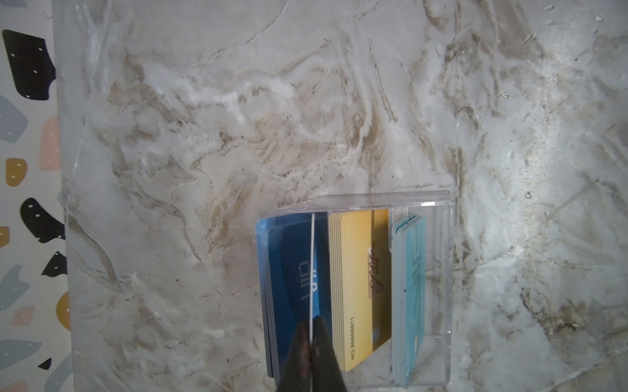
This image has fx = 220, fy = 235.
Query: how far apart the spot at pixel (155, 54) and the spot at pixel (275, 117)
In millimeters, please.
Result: 122 millimeters
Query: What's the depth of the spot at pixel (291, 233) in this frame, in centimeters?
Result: 11.8 centimeters
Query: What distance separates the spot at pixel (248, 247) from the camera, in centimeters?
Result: 19.5 centimeters
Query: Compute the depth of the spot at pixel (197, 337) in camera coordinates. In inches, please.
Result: 8.5 inches
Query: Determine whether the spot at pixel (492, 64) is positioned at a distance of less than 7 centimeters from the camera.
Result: no
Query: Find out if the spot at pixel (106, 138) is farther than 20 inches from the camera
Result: no
